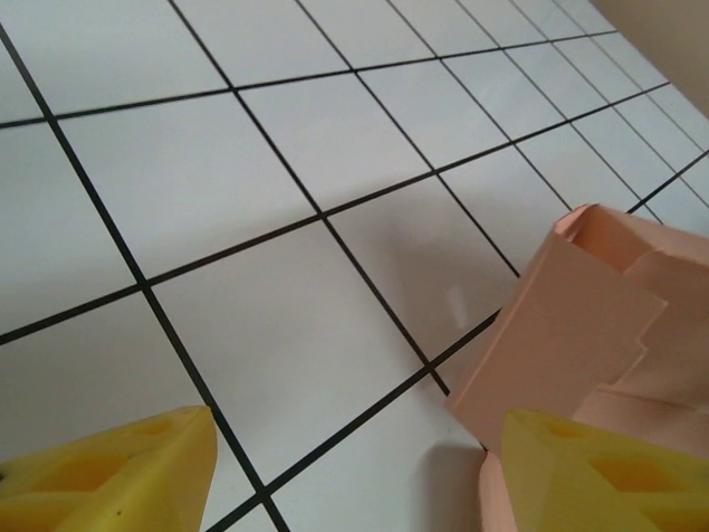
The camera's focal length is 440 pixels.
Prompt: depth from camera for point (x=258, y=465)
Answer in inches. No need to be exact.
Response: About 7 in.

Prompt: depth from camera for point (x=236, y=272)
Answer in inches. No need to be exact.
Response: About 8 in.

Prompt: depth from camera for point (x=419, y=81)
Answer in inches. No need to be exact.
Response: About 14 in.

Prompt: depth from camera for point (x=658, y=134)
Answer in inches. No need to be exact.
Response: About 19 in.

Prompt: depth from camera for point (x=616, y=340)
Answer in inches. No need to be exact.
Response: About 6 in.

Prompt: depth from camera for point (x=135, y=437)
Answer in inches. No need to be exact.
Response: About 3 in.

